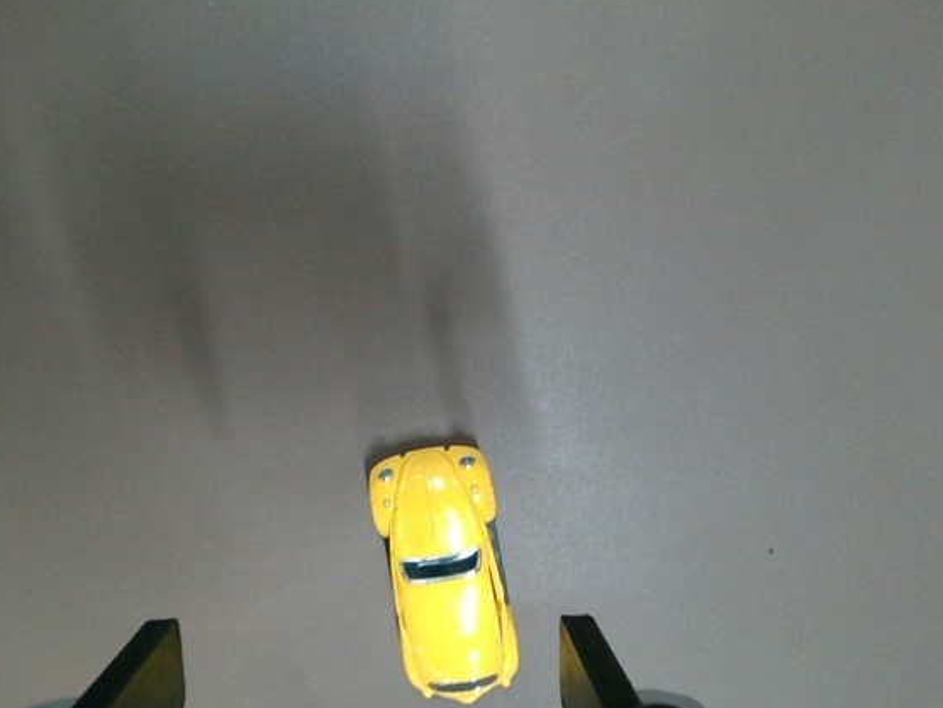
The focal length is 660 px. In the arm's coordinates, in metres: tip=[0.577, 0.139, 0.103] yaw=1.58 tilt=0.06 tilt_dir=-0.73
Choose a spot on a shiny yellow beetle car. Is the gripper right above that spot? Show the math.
Shiny yellow beetle car: at (433, 494)
Going straight down, the gripper lands at: (391, 524)
Gap right in the image: about 0.014 m
Gap up in the image: about 0.011 m
Image right, in the arm's axes = (cos(yaw), sin(yaw)) = (cos(1.58), sin(1.58)) = (-0.009, 1.000)
Image up, in the arm's axes = (-sin(yaw), cos(yaw)) = (-1.000, -0.009)
Move = gap right * image right + gap up * image up = 0.014 * (-0.009, 1.000) + 0.011 * (-1.000, -0.009) = (-0.011, 0.014) m
New position = tip + move = (0.577, 0.139) + (-0.011, 0.014) = (0.566, 0.153) m
Distance to move = sqrt((-0.011)^2 + 0.014^2) = 0.018 m
Lined up (within 0.02 m)? 0.018 < 0.02, so yes
